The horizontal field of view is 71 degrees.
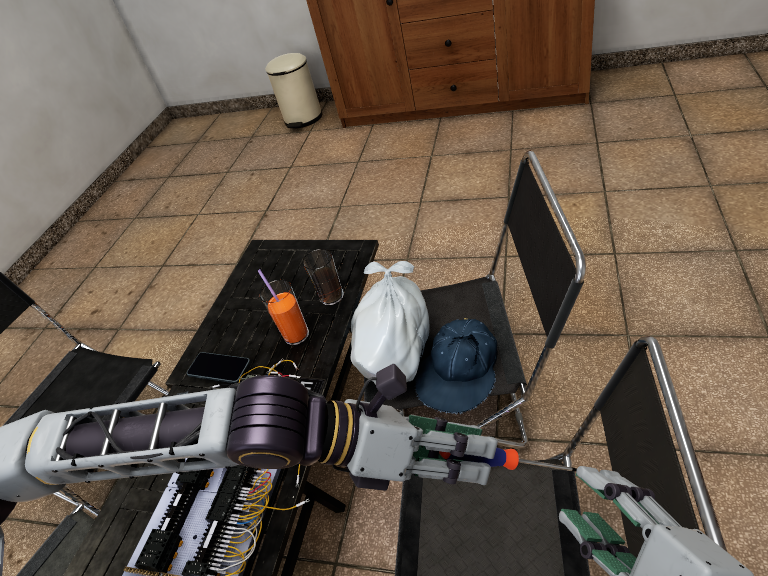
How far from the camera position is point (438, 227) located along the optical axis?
7.701 feet

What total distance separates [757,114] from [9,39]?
3.615 meters

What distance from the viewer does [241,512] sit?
3.488 feet

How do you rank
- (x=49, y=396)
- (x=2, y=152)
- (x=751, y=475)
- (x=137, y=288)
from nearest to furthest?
(x=751, y=475) → (x=49, y=396) → (x=137, y=288) → (x=2, y=152)

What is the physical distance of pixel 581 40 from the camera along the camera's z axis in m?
2.610

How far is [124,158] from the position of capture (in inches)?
134.18

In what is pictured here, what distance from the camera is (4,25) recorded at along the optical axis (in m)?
2.660

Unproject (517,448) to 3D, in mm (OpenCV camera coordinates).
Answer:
(376, 452, 1516)

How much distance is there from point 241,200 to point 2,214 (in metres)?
1.141

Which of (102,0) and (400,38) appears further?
(102,0)

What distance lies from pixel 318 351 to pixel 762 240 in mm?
1647

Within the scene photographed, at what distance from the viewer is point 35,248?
9.175ft

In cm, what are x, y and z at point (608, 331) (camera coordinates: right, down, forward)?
(73.9, 14.3, 177.0)

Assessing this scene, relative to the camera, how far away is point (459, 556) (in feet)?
3.589

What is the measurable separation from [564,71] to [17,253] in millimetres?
2917

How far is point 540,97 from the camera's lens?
2845 mm

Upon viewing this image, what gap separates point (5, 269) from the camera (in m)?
2.650

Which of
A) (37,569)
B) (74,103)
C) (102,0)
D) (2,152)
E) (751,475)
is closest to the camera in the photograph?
(37,569)

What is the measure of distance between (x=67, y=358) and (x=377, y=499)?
1.115 m

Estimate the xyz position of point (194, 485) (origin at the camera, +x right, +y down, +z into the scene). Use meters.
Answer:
(-0.390, 0.407, 1.107)

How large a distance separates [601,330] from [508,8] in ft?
5.532

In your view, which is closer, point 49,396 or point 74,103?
point 49,396
